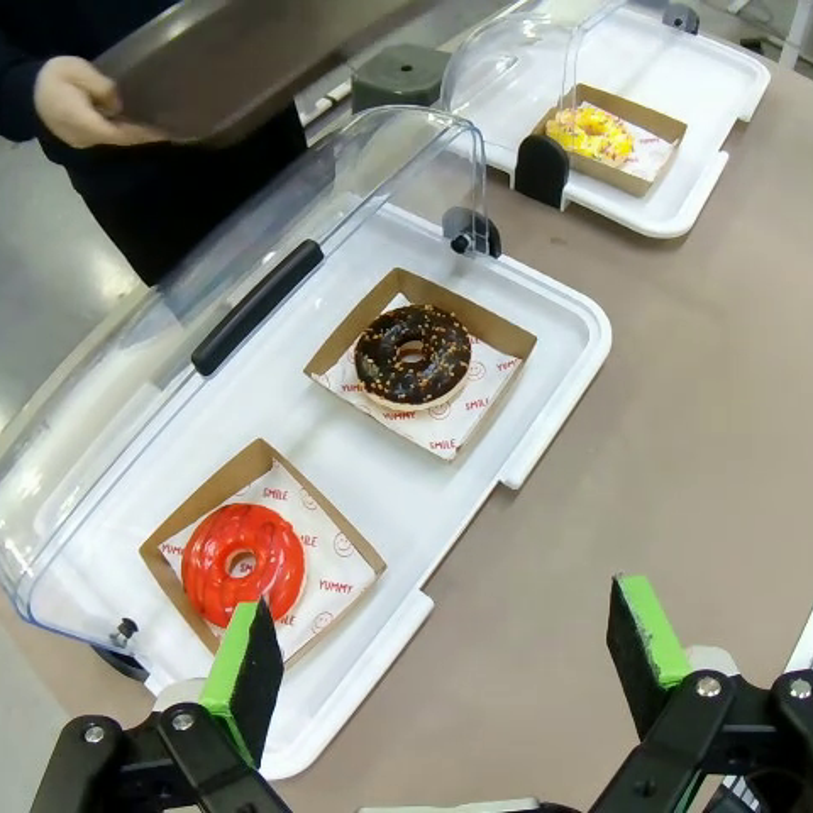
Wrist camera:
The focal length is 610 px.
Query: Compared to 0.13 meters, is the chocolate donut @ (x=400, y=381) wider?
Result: no
